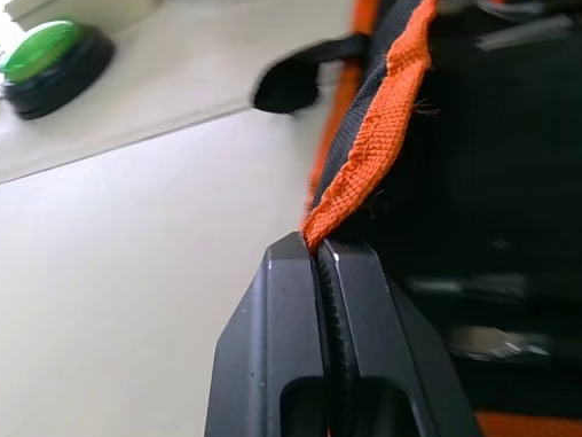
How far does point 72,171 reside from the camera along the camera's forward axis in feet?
0.727

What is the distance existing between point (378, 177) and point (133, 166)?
5.58 inches

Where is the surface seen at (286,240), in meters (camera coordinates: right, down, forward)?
(-0.001, 0.004, 0.084)

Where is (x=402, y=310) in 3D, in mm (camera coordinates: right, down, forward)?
(17, 14, 69)

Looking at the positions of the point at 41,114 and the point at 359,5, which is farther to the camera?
the point at 41,114

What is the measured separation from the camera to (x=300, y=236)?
3.39 inches

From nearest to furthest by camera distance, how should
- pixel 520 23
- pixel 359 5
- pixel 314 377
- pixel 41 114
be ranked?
pixel 314 377 → pixel 520 23 → pixel 359 5 → pixel 41 114

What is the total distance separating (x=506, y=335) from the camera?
3.68 inches

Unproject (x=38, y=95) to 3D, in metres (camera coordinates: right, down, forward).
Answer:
(-0.160, -0.078, 0.272)

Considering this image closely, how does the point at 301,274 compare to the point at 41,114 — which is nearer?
the point at 301,274

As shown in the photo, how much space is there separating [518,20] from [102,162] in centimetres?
18.3

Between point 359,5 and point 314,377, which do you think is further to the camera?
point 359,5

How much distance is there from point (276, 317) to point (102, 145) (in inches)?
7.67

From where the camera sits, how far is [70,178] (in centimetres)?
21.8

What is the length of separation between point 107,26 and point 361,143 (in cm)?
28.6

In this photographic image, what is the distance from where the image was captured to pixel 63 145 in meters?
0.245

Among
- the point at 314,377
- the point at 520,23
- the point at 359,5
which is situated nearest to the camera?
the point at 314,377

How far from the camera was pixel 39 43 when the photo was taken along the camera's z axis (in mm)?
279

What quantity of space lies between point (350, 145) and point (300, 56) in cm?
7.8

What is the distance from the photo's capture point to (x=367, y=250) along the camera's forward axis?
0.081 meters

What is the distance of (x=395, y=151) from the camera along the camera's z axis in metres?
0.091

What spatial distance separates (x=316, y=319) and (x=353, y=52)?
0.123 meters

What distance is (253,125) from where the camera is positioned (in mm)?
180
